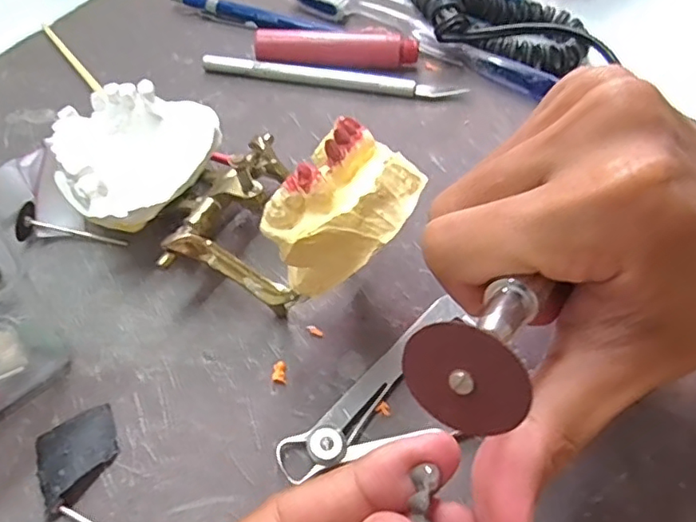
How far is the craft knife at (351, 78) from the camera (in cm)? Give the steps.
Edge pixels: (202, 62), (463, 94)
Physical size across the line of sight: about 13.9 cm
Size in the image = sqrt((463 - 202)^2 + (94 - 62)^2) = 263 px
Focal length: about 580 px
Depth = focal length * physical size / size in the image = 580 * 13.9 / 263 = 30.7 cm
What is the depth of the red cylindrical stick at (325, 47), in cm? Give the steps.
Edge pixels: (253, 45), (419, 53)
Physical size across the line of sight: about 9.0 cm
Size in the image = sqrt((419 - 253)^2 + (53 - 45)^2) = 166 px
Depth = focal length * physical size / size in the image = 580 * 9.0 / 166 = 31.4 cm
